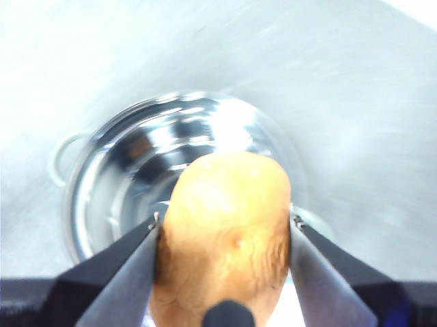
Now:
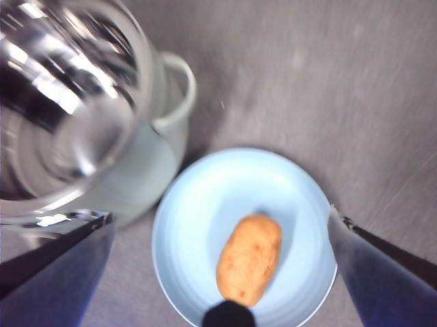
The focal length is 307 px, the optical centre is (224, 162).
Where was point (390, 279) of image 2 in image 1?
on the gripper
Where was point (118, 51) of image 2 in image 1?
hidden
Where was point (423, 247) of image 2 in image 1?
out of view
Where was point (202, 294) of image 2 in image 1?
out of view
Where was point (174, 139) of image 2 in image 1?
hidden
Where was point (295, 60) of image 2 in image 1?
[394, 207]
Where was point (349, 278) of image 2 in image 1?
on the gripper
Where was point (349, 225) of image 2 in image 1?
on the gripper
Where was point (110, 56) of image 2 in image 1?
hidden
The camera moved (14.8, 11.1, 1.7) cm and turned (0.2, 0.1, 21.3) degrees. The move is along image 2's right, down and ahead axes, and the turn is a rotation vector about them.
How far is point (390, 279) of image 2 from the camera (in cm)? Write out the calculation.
Match in image 1: it moves with the camera, so can't triangulate
Estimated depth ≈ 7.0 cm
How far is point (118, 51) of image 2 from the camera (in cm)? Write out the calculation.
Match in image 1: hidden, so can't triangulate
Estimated depth ≈ 34.5 cm
